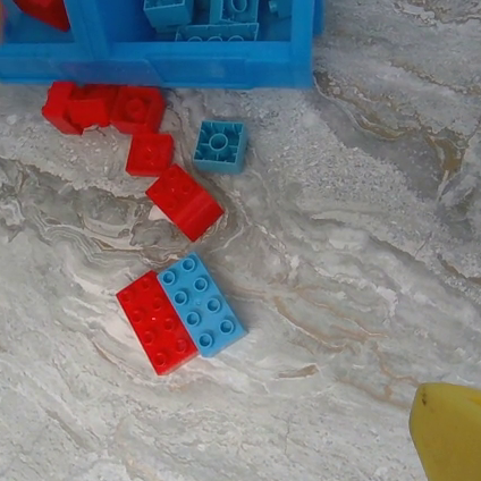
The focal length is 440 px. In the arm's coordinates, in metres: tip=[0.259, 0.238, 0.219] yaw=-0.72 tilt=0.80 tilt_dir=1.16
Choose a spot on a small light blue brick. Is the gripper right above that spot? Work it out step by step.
Small light blue brick: pixel (213, 326)
Where the gripper would land: (292, 391)
Offset right in the picture ≈ -0.044 m
Offset up in the picture ≈ 0.041 m
Picture right, in the arm's axes = (cos(yaw), sin(yaw)) = (cos(-0.72), sin(-0.72)) = (0.752, -0.659)
Picture up, in the arm's axes = (-sin(yaw), cos(yaw)) = (0.659, 0.752)
Move = offset right · picture right + offset up · picture up = -0.044 · (0.752, -0.659) + 0.041 · (0.659, 0.752) = (-0.006, 0.060) m
New position = tip + move = (0.259, 0.238) + (-0.006, 0.060) = (0.253, 0.298) m
Distance to move = √((-0.006)² + 0.060²) = 0.060 m
Lined up (within 0.02 m)? 0.060 ≥ 0.02, so no
